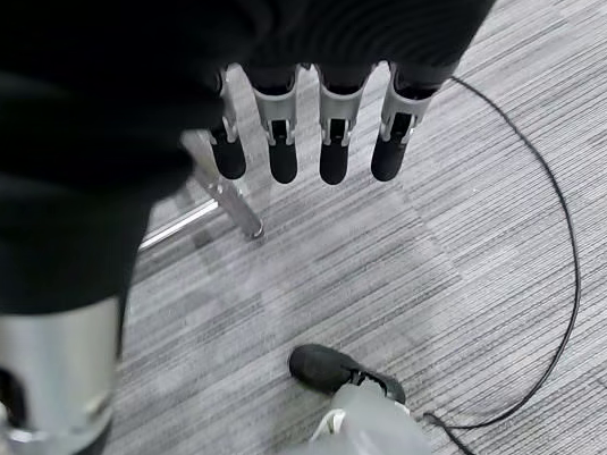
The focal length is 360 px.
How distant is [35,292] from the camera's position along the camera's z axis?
6.5 cm

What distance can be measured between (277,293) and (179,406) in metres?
0.24

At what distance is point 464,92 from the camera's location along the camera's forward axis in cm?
69.0

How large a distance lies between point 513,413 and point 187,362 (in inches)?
20.52

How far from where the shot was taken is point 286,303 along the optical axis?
0.61 meters

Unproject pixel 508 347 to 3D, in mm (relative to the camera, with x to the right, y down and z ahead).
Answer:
(325, 191, 560)

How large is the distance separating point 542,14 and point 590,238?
456 millimetres

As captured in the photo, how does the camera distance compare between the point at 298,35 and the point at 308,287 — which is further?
the point at 308,287

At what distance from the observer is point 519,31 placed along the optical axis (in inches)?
28.14

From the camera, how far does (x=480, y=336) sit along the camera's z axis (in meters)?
0.57

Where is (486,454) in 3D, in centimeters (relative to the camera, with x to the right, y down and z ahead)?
(27.3, 33.9, 52.1)

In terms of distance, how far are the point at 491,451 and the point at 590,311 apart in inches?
10.61

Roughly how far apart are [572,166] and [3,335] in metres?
0.78

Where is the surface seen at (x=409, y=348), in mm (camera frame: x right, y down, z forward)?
(171, 197, 572)

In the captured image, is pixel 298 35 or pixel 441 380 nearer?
pixel 298 35

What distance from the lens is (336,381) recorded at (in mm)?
532

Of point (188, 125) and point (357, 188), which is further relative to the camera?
point (357, 188)

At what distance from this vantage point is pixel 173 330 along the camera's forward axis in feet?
2.02

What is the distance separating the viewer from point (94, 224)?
63mm

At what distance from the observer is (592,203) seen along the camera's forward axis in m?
0.61

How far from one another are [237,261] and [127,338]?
9.20 inches
